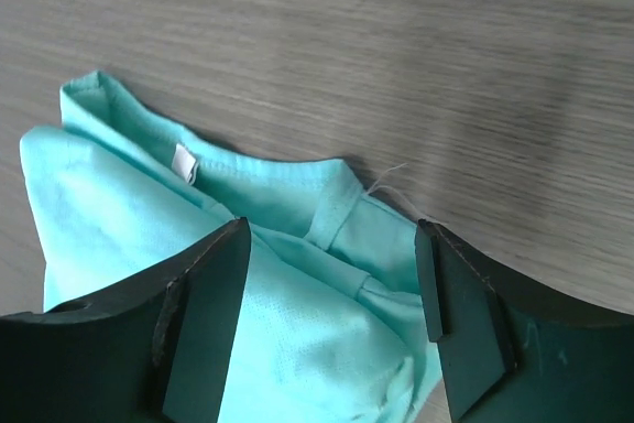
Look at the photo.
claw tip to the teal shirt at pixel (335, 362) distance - 6 cm
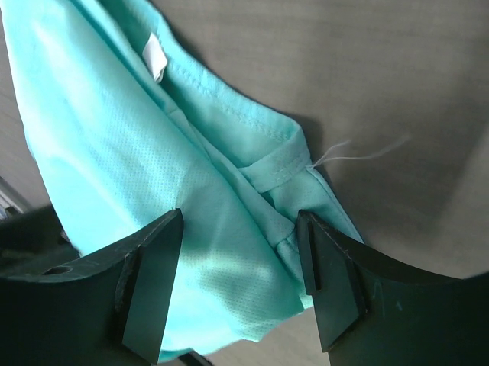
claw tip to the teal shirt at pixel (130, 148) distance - 6 cm
